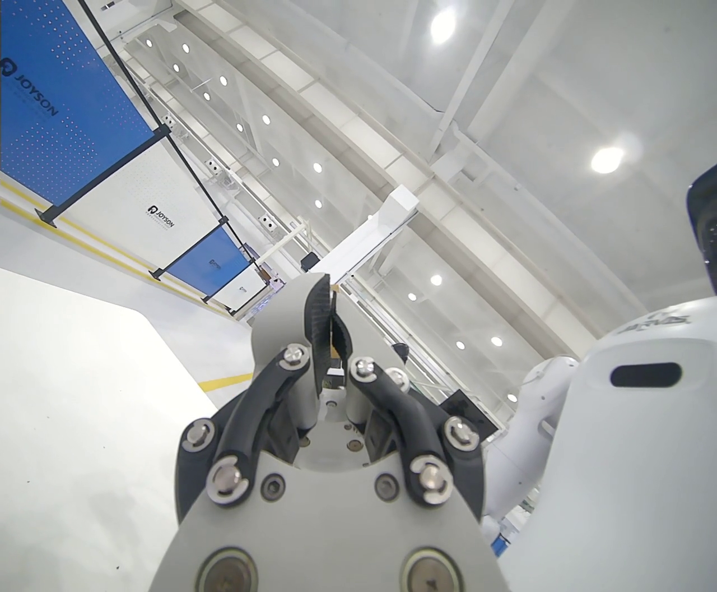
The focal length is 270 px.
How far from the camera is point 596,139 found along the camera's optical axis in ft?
7.42

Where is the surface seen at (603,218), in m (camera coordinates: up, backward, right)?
(0.851, -2.666, 2.801)

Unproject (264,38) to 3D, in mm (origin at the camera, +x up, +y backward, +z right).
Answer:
(4626, -4469, -1331)

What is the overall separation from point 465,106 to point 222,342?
4254mm

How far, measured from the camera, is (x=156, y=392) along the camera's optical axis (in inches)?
19.27

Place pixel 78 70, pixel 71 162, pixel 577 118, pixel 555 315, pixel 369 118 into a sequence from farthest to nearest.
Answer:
pixel 369 118 > pixel 555 315 > pixel 577 118 > pixel 71 162 > pixel 78 70

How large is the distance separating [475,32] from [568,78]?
1012mm

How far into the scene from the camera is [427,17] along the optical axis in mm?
2637

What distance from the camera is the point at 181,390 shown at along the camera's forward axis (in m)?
0.57

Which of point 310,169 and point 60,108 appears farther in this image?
point 310,169

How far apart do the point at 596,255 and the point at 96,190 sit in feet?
16.60

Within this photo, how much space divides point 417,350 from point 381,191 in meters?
3.92

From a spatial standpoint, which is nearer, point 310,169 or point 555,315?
point 555,315

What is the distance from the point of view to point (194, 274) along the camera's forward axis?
3.86 m

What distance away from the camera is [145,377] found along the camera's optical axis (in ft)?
1.63

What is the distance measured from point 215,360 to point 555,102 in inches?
169.62

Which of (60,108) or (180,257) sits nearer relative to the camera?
(60,108)

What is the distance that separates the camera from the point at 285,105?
5.08 metres

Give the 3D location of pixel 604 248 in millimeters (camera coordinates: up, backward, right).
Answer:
(579, -2858, 3004)

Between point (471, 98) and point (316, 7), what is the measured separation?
8.563 ft

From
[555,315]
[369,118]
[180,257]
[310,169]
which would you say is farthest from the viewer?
[310,169]

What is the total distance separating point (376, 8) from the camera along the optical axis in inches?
115.15

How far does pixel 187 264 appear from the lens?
3596 millimetres
